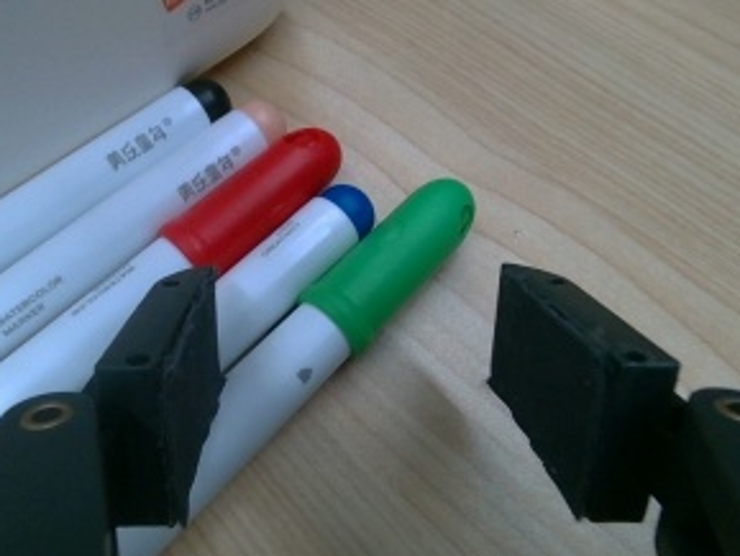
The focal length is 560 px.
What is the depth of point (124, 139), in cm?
12.8
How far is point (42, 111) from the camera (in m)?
0.113
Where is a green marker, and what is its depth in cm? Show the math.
Pixel: (380, 272)
Opposite edges: (291, 316), (340, 365)
Size in the image = √((340 − 291)² + (365 − 316)²) = 69 px
Actual size ≈ 1.4 cm
Distance = focal length × actual size ÷ size in the image = 560 × 1.4 ÷ 69 = 11.4 cm
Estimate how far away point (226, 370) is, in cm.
11.1
